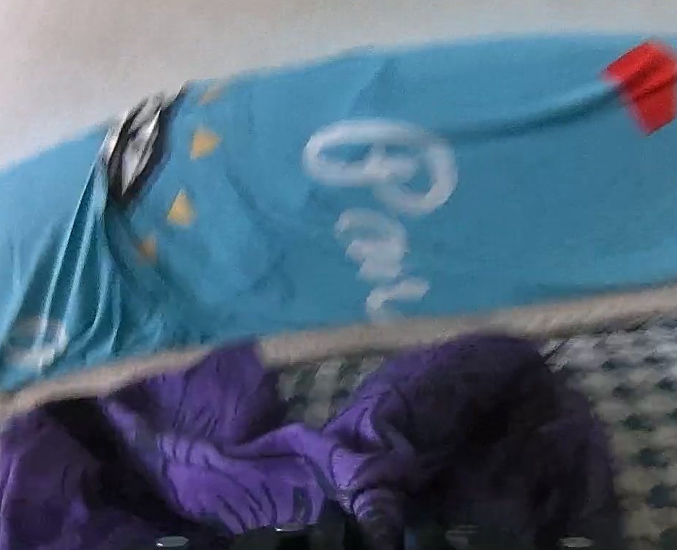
How far back from the lens is the blue printed sheet at x=508, y=201?
=> From the viewpoint of this photo, the blue printed sheet at x=508, y=201 is 307 millimeters away.
what is distance of the spot at x=491, y=257 to the camera
=> From the look of it, the spot at x=491, y=257 is 315 millimeters from the camera.
the depth at the spot at x=324, y=279?
=> In this image, the depth of the spot at x=324, y=279 is roughly 334 millimeters.
Does the spot at x=210, y=269 or the spot at x=270, y=411 sit farther from the camera?
=> Checking the spot at x=210, y=269 against the spot at x=270, y=411, the farther from the camera turns out to be the spot at x=210, y=269.
How much depth separates the spot at x=515, y=54 from the spot at x=100, y=338?
=> The distance from the camera to the spot at x=100, y=338 minus the distance to the spot at x=515, y=54 comes out to 62 millimeters.
What's the depth to the spot at x=54, y=269?
=> Measured from the camera, the spot at x=54, y=269 is 363 millimeters away.
Could you work out the distance between the blue printed sheet at x=508, y=201 and the spot at x=54, y=269?
=> The real-world distance between the blue printed sheet at x=508, y=201 and the spot at x=54, y=269 is approximately 314 millimeters.
